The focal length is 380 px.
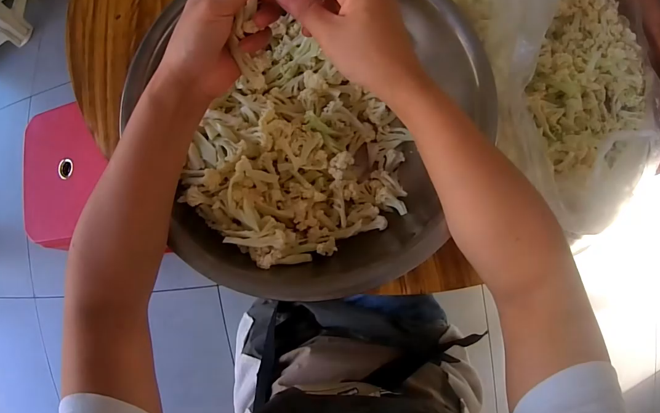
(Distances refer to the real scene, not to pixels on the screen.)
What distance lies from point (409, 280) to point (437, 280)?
3.2cm

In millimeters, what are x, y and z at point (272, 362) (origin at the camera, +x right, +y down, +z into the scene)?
(-78, 208, 469)

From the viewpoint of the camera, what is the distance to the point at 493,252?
26.5 cm

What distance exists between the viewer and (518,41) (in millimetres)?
305

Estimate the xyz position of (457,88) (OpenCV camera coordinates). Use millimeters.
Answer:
(128, -119, 353)

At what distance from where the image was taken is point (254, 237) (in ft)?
1.062

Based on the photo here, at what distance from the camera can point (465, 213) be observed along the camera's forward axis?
26.9 cm

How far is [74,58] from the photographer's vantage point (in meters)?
0.428

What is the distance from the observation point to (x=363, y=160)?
0.405 meters

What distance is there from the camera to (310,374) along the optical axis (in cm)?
43.2

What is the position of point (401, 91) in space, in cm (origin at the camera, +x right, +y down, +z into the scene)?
(4.8, -7.8, 24.4)

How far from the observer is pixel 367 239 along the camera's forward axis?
0.386 m

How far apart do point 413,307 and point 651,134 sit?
40.4 cm

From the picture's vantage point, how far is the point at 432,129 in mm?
251
